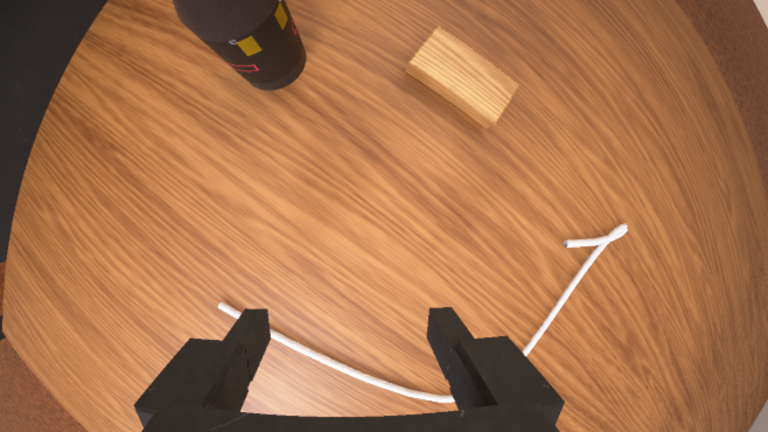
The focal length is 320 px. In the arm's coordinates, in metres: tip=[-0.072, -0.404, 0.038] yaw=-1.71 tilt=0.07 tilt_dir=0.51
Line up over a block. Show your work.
Block: pixel (462, 77)
Where the gripper would land: (351, 290)
Gap right in the image ≈ 0.064 m
Gap up in the image ≈ 0.131 m
Image right, in the arm's axes = (cos(yaw), sin(yaw)) = (cos(-1.71), sin(-1.71)) = (-0.139, -0.990)
Image up, in the arm's axes = (-sin(yaw), cos(yaw)) = (0.990, -0.139)
Move = gap right * image right + gap up * image up = 0.064 * (-0.139, -0.990) + 0.131 * (0.990, -0.139) = (0.121, -0.082) m
New position = tip + move = (-0.072, -0.404) + (0.121, -0.082) = (0.049, -0.486) m
Distance to move = sqrt(0.121^2 + (-0.082)^2) = 0.146 m
Lined up before the move (within 0.02 m)? 0.146 >= 0.02, so no
